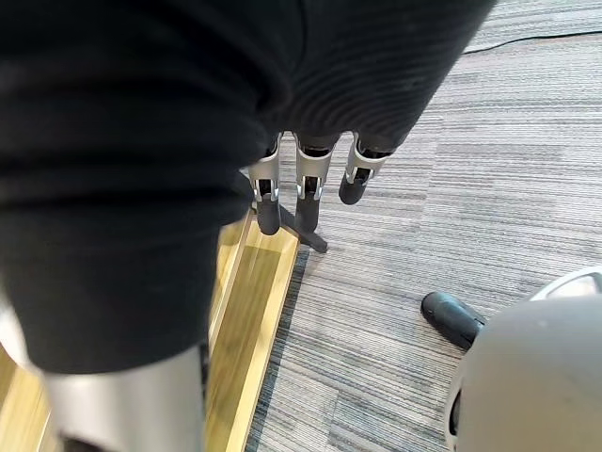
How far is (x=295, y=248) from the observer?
0.562 meters

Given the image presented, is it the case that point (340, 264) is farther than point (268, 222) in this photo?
Yes

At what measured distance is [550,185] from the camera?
18.60 inches

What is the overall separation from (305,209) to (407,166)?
49.8 cm

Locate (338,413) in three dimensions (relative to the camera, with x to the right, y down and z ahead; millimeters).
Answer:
(86, 333, 536)

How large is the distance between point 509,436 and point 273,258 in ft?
1.489

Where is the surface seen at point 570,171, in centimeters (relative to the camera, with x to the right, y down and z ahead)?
(46.3, -11.0, 46.4)

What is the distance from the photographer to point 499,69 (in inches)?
21.82

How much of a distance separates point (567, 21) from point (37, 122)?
838 mm

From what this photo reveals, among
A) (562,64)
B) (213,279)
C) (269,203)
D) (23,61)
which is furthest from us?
(562,64)

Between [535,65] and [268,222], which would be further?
[535,65]

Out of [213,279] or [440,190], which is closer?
[213,279]

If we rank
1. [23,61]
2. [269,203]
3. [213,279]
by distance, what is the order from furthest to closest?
[269,203], [213,279], [23,61]

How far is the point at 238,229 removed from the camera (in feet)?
1.343

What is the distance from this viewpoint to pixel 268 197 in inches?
5.98

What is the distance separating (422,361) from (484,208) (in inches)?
11.56

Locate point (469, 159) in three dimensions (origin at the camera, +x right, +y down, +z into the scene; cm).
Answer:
(33.7, -14.9, 53.9)

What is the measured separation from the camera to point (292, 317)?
0.627 metres

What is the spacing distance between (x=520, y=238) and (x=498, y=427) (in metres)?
0.438

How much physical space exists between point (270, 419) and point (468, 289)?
0.466 metres

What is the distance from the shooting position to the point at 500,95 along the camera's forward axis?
1.776 ft

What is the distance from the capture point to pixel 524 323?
0.151 meters

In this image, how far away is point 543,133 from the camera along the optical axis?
0.495m
